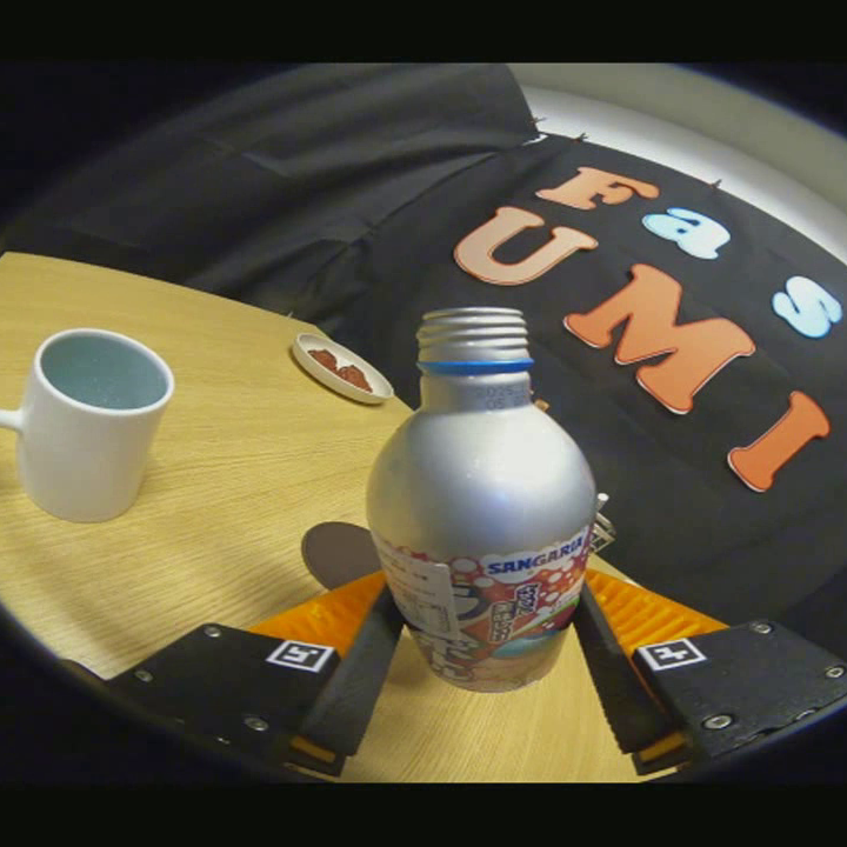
Distance of the bottle at pixel x=480, y=484 relative to the small plate at pixel x=369, y=398, in centimeters? Tell me briefly. The distance is about 52.9 cm.
Please report the distance between the lens and the bottle at pixel x=480, y=484. Report lengths in centimeters. Tell me briefly. The camera is 8.8 cm from the bottle at pixel x=480, y=484.
Teleop here, how wide is the bottle at pixel x=480, y=484 so I can set the jaws, in centimeters? Tell me briefly. Best guess: 6.1 cm.
